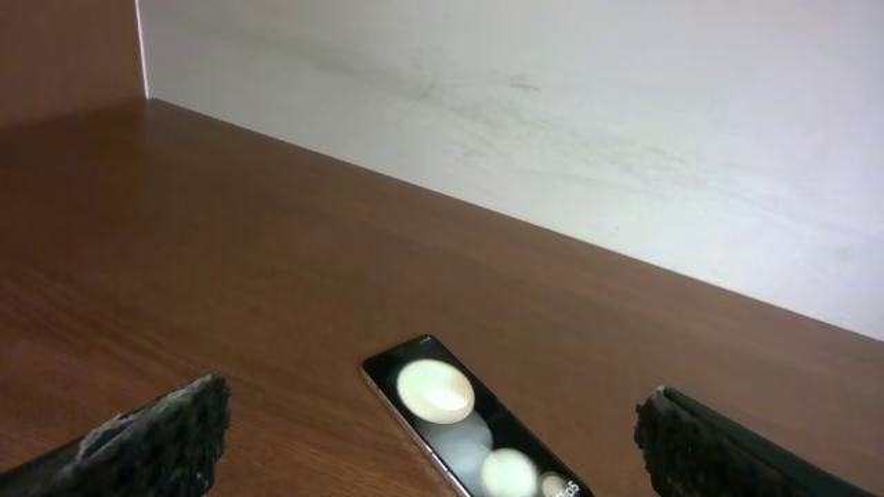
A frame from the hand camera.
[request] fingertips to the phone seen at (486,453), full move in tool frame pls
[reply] 2.8 cm to the right, 16.8 cm down, 12.7 cm forward.
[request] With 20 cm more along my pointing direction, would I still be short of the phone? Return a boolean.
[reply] False
